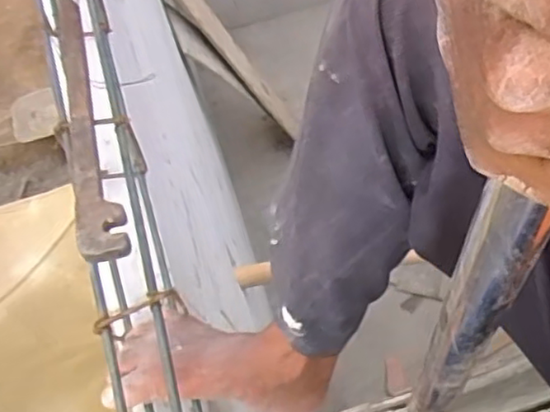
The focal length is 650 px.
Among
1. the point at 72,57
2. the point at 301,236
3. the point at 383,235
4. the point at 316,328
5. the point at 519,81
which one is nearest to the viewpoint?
the point at 519,81

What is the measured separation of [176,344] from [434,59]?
0.399 meters

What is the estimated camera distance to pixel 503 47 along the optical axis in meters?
0.124

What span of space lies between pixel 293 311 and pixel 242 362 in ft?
0.280

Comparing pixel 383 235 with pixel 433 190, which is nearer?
pixel 433 190

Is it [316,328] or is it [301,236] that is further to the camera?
[316,328]

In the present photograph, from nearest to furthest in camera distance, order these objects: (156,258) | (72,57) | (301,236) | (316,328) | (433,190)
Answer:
(433,190), (301,236), (316,328), (72,57), (156,258)

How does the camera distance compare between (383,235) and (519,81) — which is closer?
(519,81)

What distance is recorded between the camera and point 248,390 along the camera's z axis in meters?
0.615

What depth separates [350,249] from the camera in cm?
48.2

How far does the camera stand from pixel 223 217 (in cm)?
255.3

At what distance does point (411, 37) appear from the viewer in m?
0.353

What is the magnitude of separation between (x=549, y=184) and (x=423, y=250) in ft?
0.868

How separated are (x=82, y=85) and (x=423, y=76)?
385mm

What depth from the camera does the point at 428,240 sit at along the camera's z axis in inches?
16.04

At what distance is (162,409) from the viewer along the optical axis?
67.6 cm

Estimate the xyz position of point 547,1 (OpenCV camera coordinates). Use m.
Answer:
(0.048, -0.036, 0.112)

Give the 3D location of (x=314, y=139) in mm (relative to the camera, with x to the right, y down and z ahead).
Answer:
(28, -46, 455)

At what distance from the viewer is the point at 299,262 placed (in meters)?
0.524

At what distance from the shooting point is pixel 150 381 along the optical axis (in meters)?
0.619

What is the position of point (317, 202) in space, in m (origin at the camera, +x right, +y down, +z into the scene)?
(0.032, -0.003, 0.478)

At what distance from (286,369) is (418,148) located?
0.909ft
